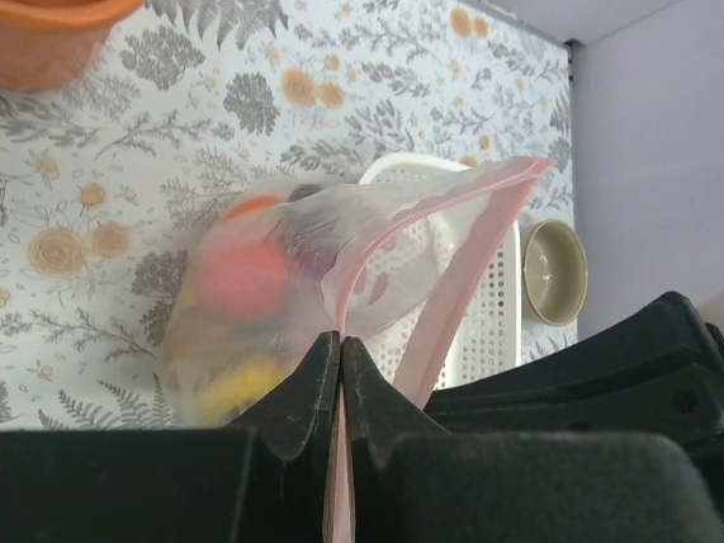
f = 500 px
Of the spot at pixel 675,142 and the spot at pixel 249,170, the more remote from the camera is the spot at pixel 675,142.
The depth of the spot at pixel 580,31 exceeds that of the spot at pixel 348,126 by 0.260 m.
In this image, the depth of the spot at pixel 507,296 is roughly 0.570 m.
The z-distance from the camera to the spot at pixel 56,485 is 0.030 m.
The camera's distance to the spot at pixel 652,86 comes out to 0.778 m.
